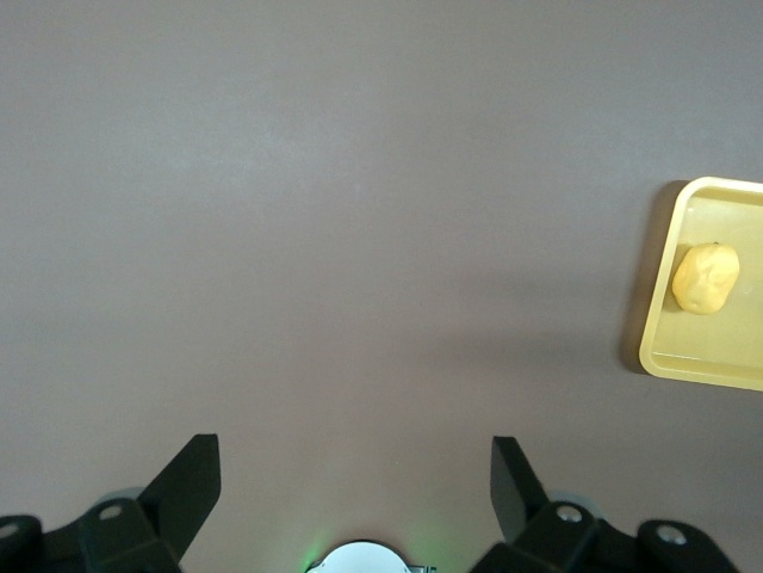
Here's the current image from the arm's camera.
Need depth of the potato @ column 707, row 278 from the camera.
About 22.1 inches from the camera.
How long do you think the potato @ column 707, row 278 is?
Estimated 3.5 inches.
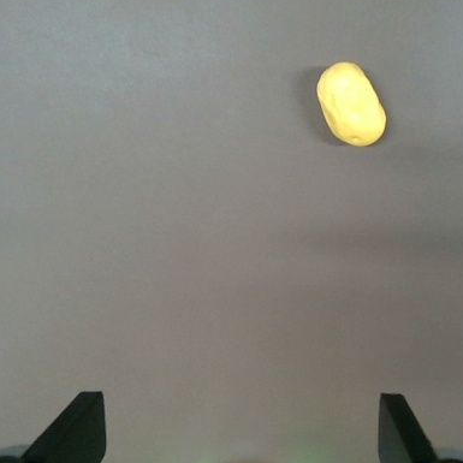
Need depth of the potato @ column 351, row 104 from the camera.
About 18.4 inches from the camera.
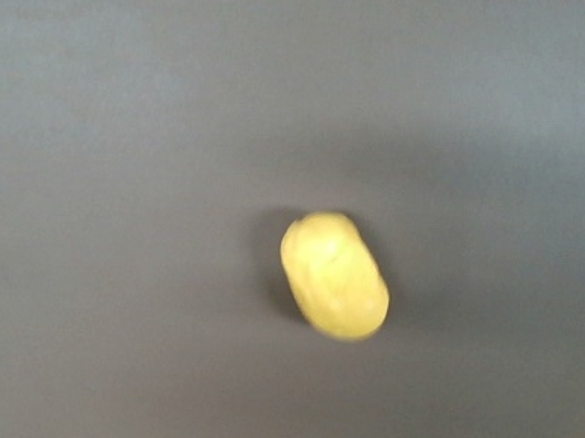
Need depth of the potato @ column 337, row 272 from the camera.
About 13.7 inches from the camera.
